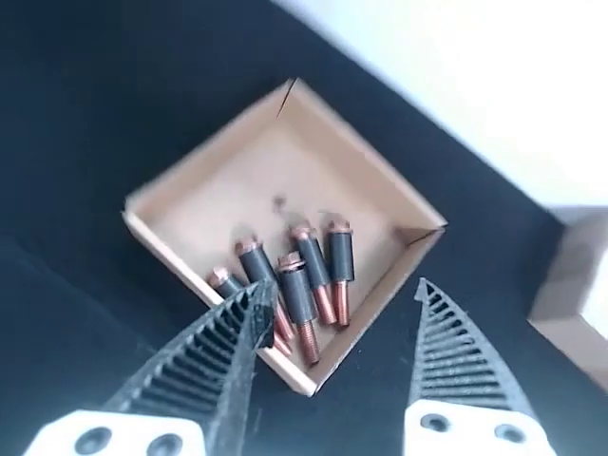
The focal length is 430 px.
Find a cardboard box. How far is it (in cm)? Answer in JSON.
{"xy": [288, 161], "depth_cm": 34.6}
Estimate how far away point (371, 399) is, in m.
0.31
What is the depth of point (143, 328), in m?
0.29
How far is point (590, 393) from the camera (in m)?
0.36
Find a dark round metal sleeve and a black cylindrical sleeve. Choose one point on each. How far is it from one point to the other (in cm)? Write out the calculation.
Dark round metal sleeve: pixel (340, 241), depth ≈ 32.6 cm
Black cylindrical sleeve: pixel (309, 247), depth ≈ 31.9 cm
Difference in the image plane ≈ 2.4 cm
Depth difference = 32.6 - 31.9 = 0.7 cm
Distance = √(difference in the image plane² + depth difference²) = √(2.4² + 0.7²) = 2.5 cm
